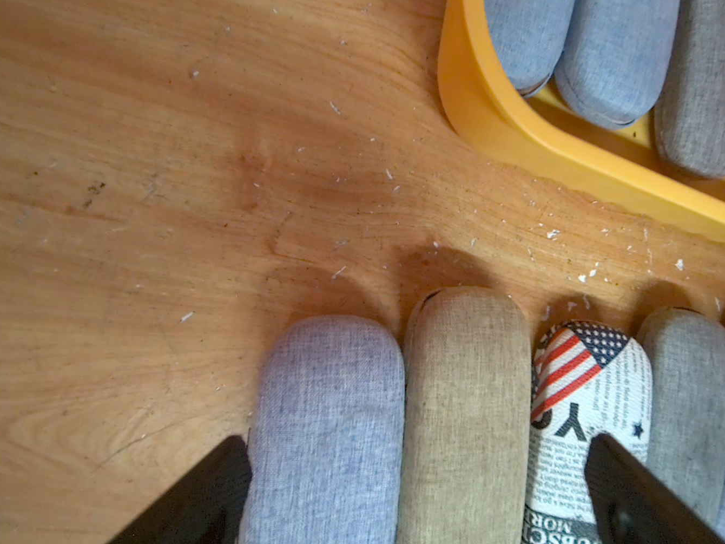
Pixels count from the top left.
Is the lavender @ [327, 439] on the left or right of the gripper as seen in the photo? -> The lavender @ [327, 439]? left.
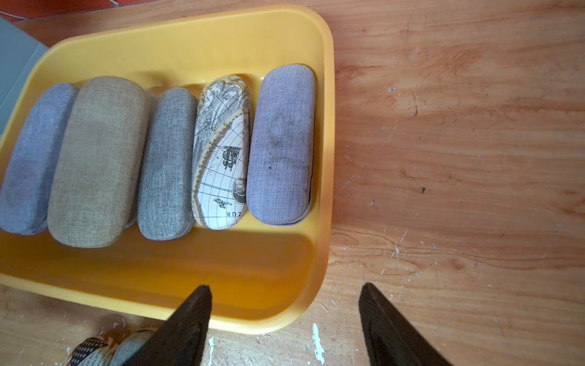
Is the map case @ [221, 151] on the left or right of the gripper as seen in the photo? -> The map case @ [221, 151]? left.
